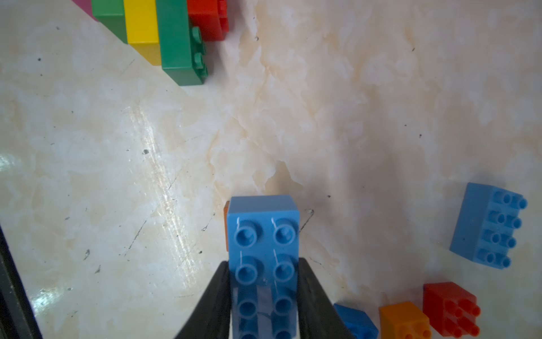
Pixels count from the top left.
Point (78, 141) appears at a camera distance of 148 mm.
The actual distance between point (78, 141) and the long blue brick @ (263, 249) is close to 167 mm.
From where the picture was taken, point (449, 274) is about 184 mm away.
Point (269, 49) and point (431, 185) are 189 mm apart.
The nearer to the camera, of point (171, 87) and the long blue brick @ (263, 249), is the long blue brick @ (263, 249).
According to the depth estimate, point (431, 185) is 179 mm from the camera.
